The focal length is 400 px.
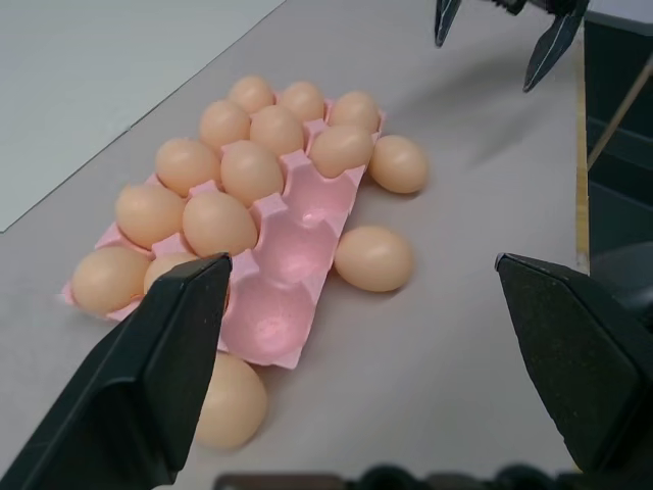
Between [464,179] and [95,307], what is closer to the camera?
[95,307]

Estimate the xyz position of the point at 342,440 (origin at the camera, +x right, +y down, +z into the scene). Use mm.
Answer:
(8, 92, 189)

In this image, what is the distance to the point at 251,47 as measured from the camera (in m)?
0.454

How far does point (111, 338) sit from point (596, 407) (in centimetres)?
8.2

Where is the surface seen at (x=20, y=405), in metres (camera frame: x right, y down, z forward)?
(-0.153, 0.080, 0.199)

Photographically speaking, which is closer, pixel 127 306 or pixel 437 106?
pixel 127 306

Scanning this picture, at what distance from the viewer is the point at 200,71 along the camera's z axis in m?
0.417

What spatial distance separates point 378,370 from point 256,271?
8.3cm

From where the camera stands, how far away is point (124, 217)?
0.747 ft

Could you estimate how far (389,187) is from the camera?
290mm

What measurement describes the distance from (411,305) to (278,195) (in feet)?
0.339

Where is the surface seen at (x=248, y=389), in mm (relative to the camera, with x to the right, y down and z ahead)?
(-35, 64, 179)

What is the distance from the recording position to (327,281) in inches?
9.81

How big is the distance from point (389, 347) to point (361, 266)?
0.047 meters

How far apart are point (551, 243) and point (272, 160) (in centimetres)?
19.2

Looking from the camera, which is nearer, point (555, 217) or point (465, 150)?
point (555, 217)

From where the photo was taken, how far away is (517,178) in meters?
0.308

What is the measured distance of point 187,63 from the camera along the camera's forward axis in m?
0.424

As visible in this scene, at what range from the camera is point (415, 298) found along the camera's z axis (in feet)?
0.784

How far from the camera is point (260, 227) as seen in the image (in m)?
0.238

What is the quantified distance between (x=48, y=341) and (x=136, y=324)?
7.95 inches

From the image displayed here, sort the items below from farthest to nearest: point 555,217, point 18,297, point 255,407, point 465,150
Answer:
point 465,150 > point 555,217 > point 18,297 > point 255,407

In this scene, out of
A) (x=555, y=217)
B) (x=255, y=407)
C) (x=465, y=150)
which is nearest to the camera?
(x=255, y=407)
